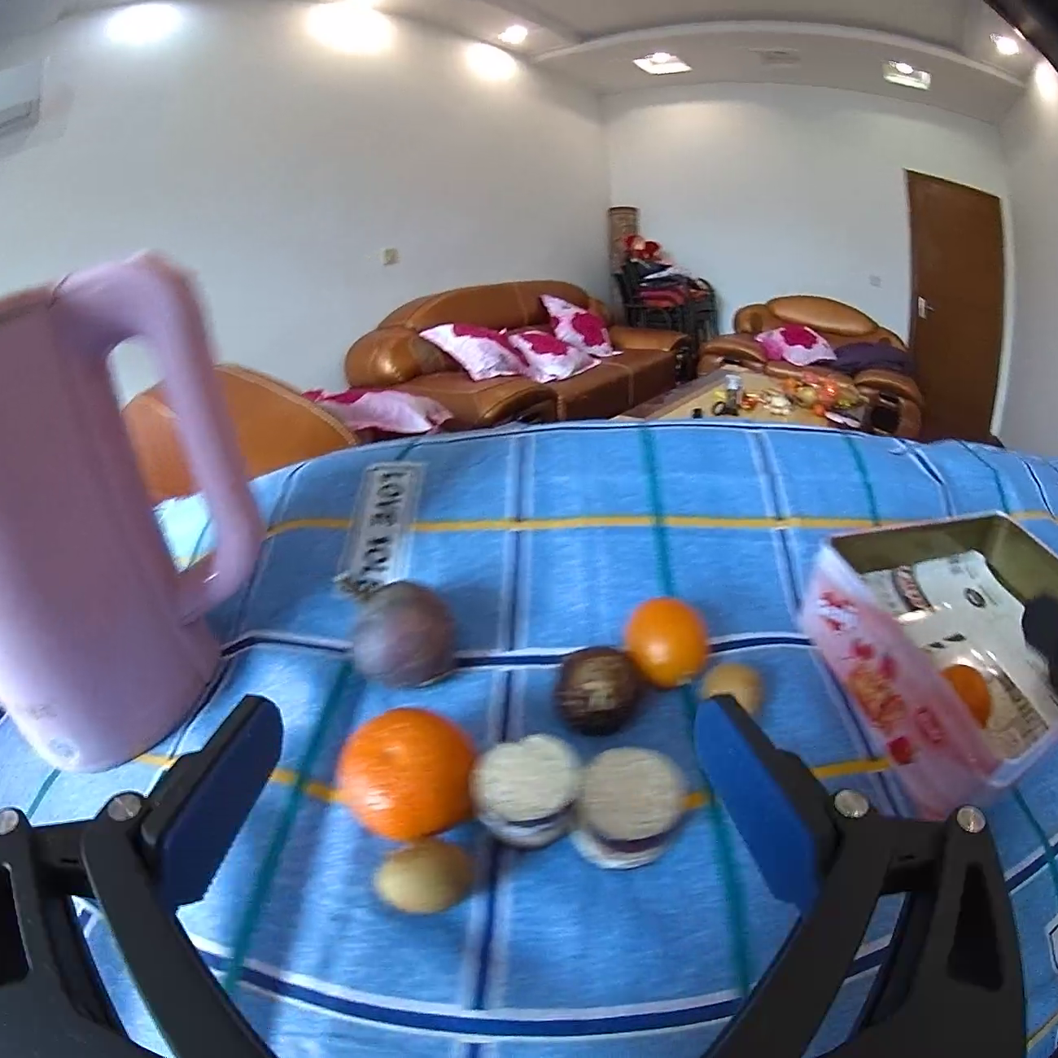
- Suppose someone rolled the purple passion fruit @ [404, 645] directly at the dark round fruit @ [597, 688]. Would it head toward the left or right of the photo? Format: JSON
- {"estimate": "right"}
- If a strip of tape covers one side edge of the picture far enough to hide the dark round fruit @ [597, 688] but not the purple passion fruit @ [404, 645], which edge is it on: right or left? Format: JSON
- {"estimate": "right"}
